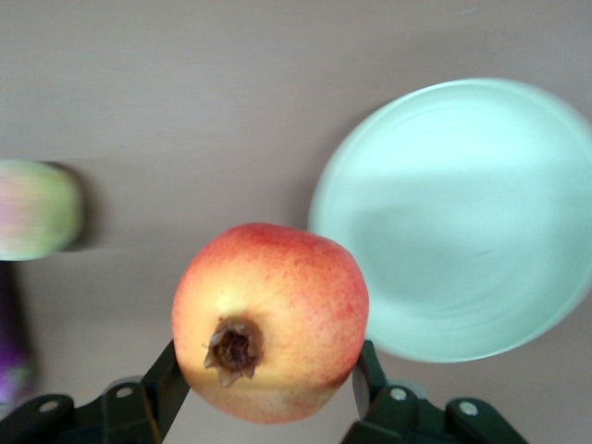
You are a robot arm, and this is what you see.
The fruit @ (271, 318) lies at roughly 11.3 centimeters from the camera.
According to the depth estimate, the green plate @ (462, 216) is 29.5 centimeters from the camera.
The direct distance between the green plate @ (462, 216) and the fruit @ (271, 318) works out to 23.6 centimeters.
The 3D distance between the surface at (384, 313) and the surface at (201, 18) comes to 28.3 centimeters.
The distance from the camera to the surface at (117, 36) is 27.9 centimeters.
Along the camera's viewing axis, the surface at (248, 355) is 11.1 centimeters out.
